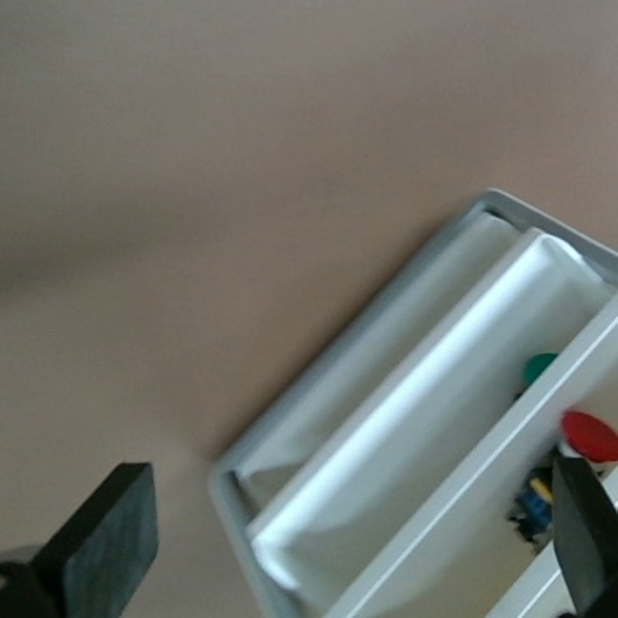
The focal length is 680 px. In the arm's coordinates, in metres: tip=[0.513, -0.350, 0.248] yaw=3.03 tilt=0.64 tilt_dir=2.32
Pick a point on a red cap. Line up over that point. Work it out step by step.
Red cap: pixel (591, 437)
Going straight down, the gripper lands at: (143, 148)
Gap right in the image ≈ 0.182 m
Gap up in the image ≈ -0.159 m
Image right, in the arm's axes = (cos(yaw), sin(yaw)) = (cos(3.03), sin(3.03)) = (-0.994, 0.111)
Image up, in the arm's axes = (-sin(yaw), cos(yaw)) = (-0.111, -0.994)
Move = gap right × image right + gap up × image up = 0.182 × (-0.994, 0.111) + (-0.159) × (-0.111, -0.994) = (-0.163, 0.178) m
Target = tip + move = (0.513, -0.350) + (-0.163, 0.178) = (0.350, -0.172) m
Length of the move = √((-0.163)² + 0.178²) = 0.241 m
Lined up already (within 0.02 m)? 0.241 ≥ 0.02, so no
